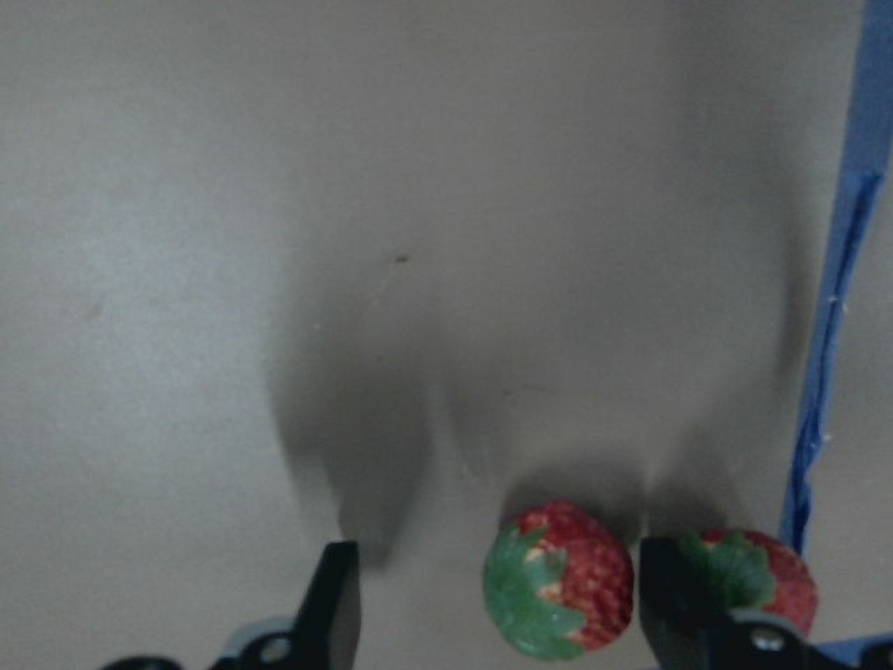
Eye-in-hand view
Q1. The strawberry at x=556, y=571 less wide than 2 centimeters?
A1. No.

